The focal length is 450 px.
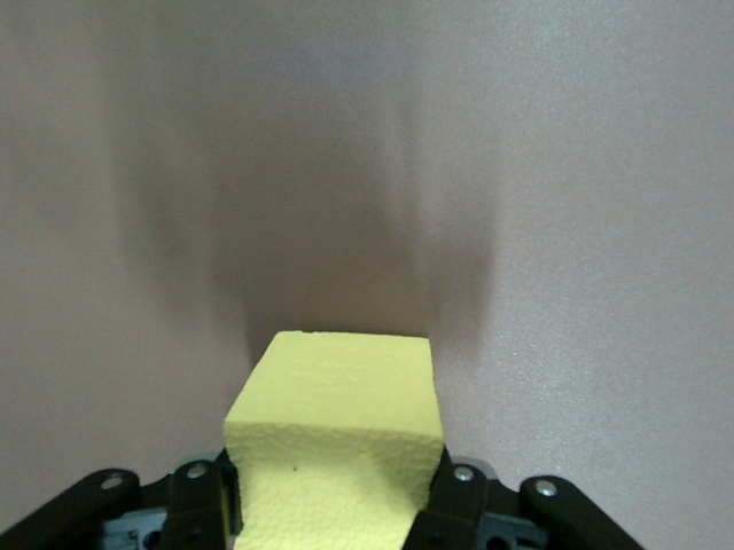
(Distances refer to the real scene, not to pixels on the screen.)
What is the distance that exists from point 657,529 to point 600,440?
0.045 m

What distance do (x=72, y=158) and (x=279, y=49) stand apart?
9.4cm

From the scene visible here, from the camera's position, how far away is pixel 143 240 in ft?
0.584

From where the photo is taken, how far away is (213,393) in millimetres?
189

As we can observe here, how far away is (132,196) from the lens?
175mm

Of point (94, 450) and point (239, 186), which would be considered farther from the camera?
point (94, 450)

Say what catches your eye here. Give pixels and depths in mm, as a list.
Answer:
- brown desk [574,172]: 150 mm
- yellow block [338,440]: 113 mm

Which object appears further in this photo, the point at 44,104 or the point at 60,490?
the point at 60,490

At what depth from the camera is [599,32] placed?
0.460ft

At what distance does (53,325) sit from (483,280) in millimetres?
184

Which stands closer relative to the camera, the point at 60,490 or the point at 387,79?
the point at 387,79

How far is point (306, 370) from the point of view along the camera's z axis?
14.0 centimetres

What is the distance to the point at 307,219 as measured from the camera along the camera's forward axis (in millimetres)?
167

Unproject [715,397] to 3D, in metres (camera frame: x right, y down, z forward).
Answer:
(0.125, 0.042, 0.159)

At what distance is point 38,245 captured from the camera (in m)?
0.185

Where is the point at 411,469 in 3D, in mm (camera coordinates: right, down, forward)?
(10, 49, 115)

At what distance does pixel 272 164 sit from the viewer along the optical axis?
0.539 feet

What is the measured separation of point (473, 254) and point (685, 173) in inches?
2.89
